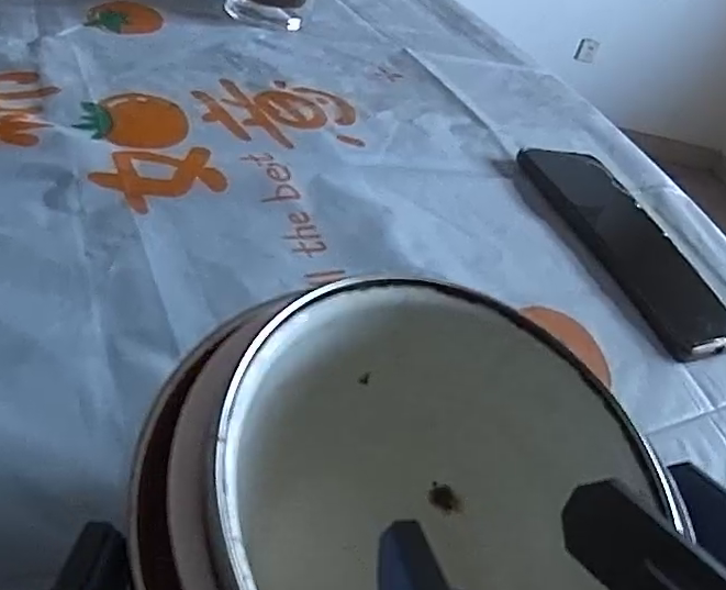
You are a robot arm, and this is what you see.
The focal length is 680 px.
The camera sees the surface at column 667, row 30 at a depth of 242 cm.
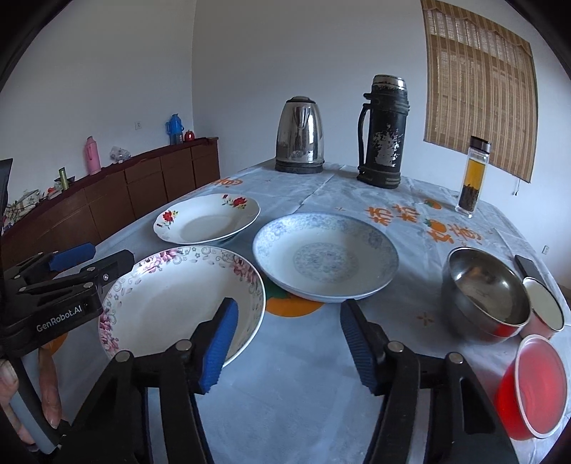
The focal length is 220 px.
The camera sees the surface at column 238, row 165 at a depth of 232 cm.
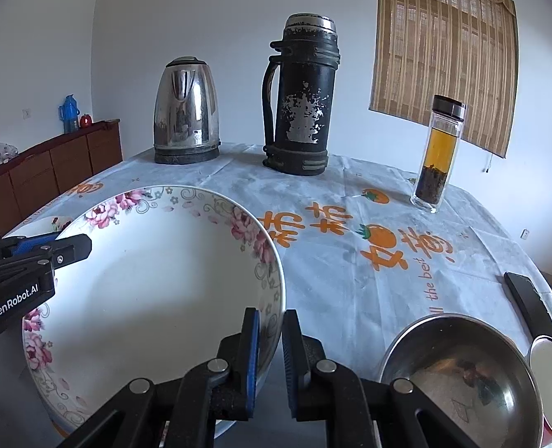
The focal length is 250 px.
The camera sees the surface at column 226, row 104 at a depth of 170 cm.
